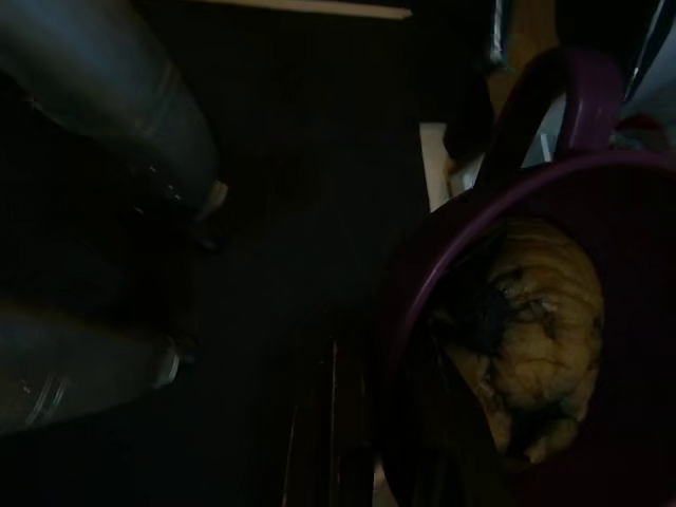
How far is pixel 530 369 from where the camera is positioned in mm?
113

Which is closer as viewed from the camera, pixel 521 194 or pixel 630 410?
pixel 521 194

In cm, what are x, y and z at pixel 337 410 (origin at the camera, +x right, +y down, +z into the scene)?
(0.1, 2.7, 7.0)

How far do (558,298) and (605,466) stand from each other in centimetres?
5.9

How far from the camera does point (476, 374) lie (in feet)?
0.39

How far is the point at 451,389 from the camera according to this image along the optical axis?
0.237ft

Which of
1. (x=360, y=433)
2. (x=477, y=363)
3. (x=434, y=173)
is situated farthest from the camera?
(x=434, y=173)

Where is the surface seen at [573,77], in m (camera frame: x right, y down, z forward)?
(0.060, -0.043, 0.103)

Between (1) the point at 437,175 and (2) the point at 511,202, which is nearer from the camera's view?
(2) the point at 511,202

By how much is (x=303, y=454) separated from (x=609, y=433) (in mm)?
116

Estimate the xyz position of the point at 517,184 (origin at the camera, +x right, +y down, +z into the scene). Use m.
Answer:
(0.034, -0.012, 0.077)

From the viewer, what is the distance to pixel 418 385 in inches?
2.87

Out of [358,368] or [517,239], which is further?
[517,239]

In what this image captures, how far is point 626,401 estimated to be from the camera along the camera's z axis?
0.13 m

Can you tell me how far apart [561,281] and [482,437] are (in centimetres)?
7.1

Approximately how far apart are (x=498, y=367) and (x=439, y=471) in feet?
0.20

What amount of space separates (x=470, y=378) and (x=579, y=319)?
35mm

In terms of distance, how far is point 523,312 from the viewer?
0.382 feet

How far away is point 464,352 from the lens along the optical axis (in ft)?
0.40

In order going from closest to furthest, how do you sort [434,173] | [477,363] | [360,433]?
[360,433] < [477,363] < [434,173]

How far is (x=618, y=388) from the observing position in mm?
137

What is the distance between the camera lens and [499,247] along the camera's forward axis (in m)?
0.12

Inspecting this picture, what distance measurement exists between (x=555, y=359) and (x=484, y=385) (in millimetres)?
20
